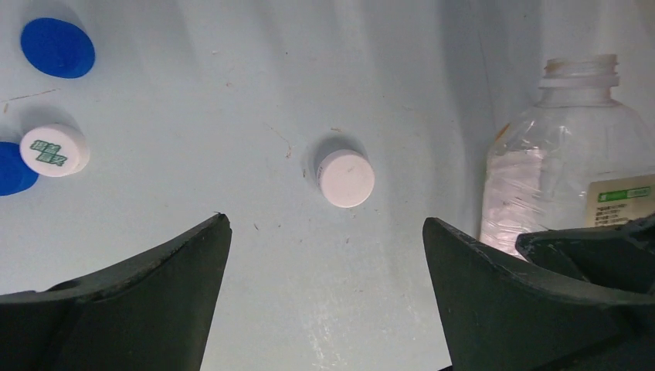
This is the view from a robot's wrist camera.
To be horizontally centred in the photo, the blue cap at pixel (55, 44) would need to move right.
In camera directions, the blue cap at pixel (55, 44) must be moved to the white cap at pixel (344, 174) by 0.157 metres right, 0.068 metres down and 0.052 metres forward.
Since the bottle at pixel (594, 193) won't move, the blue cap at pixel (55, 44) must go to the right in the image to meet it.
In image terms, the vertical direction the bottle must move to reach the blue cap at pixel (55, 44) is up.
